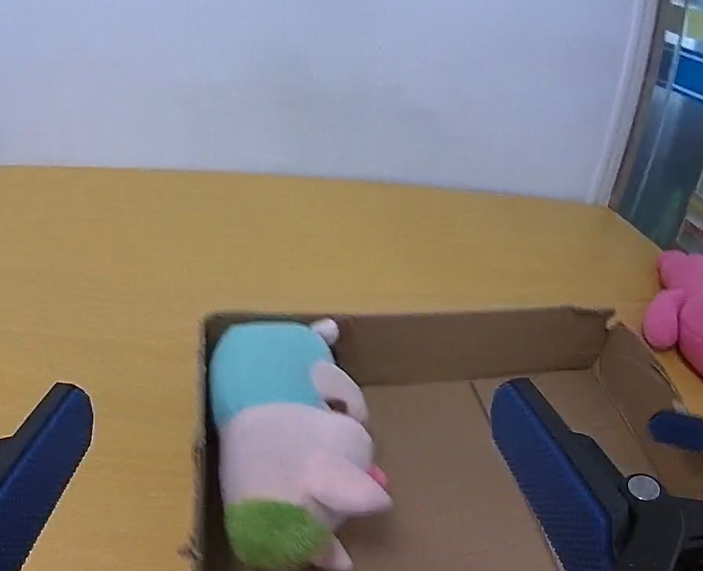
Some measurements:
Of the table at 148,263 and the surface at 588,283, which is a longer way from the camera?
The surface at 588,283
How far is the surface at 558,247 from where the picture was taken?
Approximately 82.6 centimeters
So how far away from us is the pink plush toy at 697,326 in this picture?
Approximately 55.0 centimeters
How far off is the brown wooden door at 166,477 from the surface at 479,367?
Not in the image
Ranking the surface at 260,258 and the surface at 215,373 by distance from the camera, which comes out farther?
The surface at 260,258
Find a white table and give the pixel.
White table not visible
